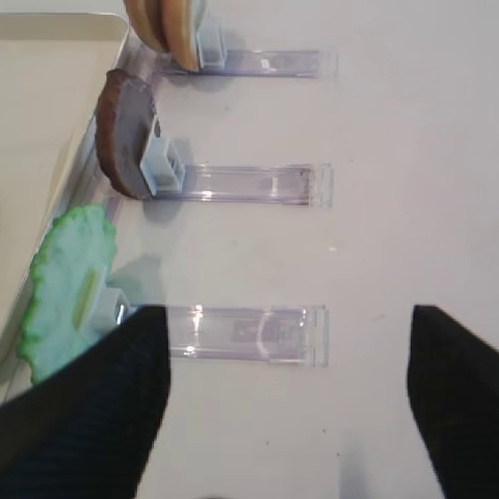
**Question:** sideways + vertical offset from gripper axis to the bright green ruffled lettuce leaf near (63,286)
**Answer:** Move 0.118 m to the left and 0.057 m down.

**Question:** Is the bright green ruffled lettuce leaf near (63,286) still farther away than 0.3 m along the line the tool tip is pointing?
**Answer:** No.

